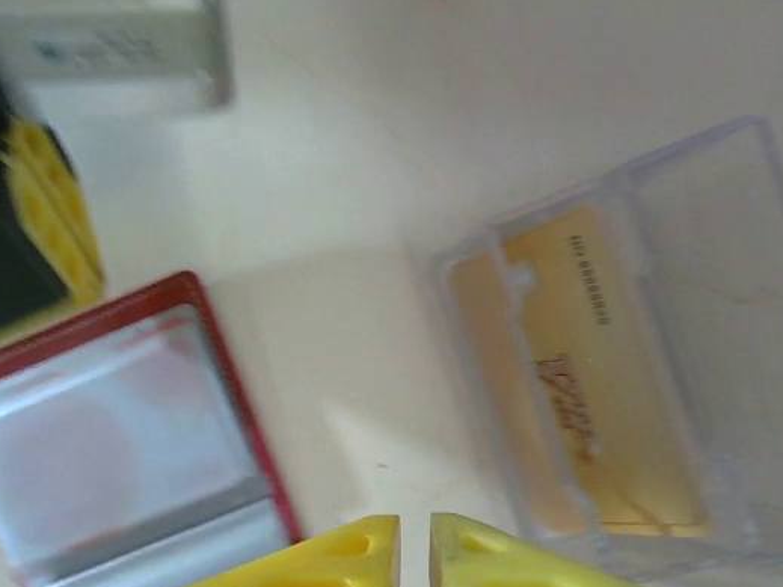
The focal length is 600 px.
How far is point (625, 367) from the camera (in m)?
0.16
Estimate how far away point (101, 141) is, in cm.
21.1
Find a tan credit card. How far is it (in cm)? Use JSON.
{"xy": [580, 320], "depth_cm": 16.4}
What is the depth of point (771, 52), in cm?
19.4
